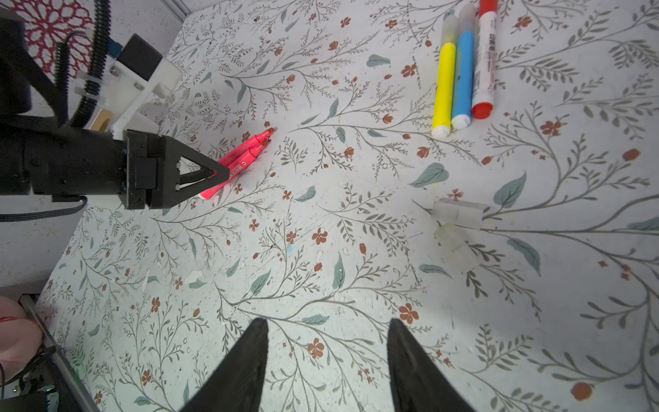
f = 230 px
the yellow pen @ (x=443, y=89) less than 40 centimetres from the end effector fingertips Yes
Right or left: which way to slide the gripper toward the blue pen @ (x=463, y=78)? right
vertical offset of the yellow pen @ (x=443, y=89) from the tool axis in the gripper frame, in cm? up 8
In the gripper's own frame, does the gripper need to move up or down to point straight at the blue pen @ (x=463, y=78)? up
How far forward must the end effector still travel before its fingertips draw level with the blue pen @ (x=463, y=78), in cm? 18
